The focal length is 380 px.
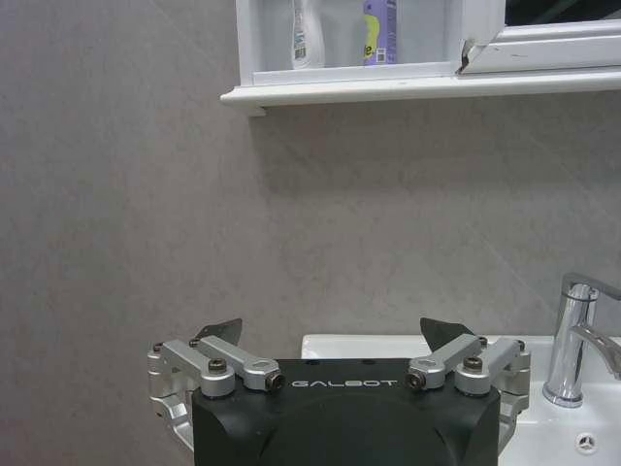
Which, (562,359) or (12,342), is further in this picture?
(12,342)

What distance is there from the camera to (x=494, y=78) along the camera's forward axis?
45.4 cm

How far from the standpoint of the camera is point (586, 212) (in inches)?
22.77

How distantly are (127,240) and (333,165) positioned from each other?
382mm

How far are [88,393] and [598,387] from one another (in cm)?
89.3

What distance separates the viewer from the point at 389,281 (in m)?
0.630

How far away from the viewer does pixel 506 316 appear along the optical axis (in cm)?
62.2

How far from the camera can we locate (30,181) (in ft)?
2.190

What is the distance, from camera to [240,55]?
49.4 cm

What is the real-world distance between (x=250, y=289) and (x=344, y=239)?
7.27 inches

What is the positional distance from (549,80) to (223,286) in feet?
1.820

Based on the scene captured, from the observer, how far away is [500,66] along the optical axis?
1.484 feet

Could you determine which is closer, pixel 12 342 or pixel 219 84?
pixel 219 84

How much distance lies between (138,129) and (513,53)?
0.559m

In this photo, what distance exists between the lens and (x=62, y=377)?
735mm

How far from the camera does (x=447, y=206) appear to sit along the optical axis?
0.598 m

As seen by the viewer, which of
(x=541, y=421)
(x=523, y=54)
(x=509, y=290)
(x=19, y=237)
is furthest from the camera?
(x=19, y=237)

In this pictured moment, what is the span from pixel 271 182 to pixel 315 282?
0.183 meters

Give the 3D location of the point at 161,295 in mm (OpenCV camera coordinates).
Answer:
(-269, 102, 680)

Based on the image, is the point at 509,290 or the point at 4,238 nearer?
the point at 509,290

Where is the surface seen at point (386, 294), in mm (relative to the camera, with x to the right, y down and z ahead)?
(124, 93, 636)

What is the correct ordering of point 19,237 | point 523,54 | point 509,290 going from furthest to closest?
point 19,237, point 509,290, point 523,54

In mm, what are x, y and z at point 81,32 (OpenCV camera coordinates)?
(-372, -333, 611)
